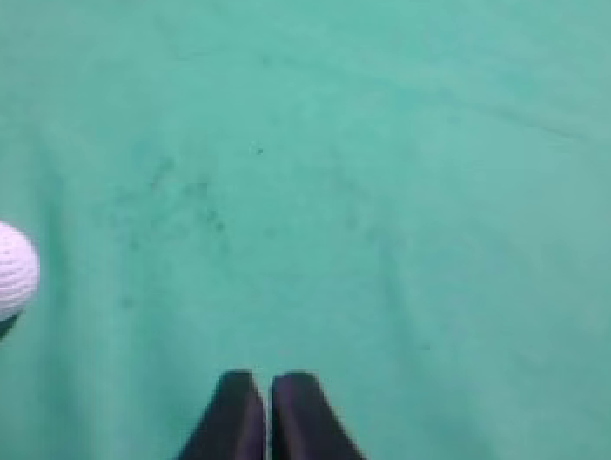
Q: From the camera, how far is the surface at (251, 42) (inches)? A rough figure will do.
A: 16
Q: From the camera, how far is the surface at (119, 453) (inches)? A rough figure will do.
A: 12
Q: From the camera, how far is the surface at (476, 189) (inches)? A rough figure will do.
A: 15
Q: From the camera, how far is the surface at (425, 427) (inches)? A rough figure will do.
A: 13
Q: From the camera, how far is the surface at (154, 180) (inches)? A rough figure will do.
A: 14
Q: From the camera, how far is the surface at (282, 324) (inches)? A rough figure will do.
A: 13
